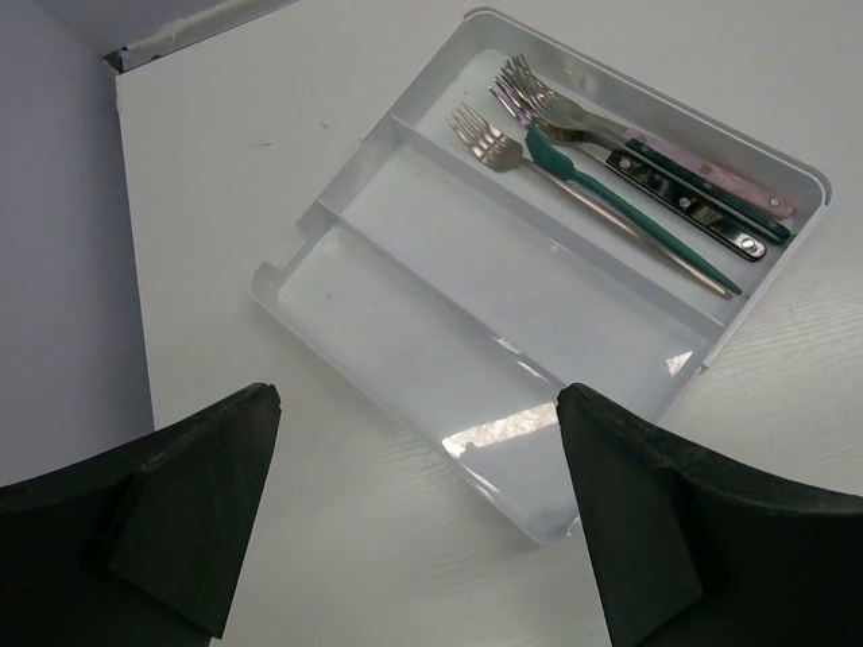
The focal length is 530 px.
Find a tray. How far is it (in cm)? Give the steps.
Position in the image: (463, 293)
Edge pixels: (398, 417), (665, 97)
Size in the image = √((665 - 398)² + (417 - 97)²) = 417 px
Actual size ≈ 26.7 cm
Depth = focal length · actual size / size in the image = 530 · 26.7 / 417 = 33.9 cm
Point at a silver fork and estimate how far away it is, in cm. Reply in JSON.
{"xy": [495, 148], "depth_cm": 37.8}
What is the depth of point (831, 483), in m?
0.292
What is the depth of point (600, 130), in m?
0.357
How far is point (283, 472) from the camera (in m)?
0.355
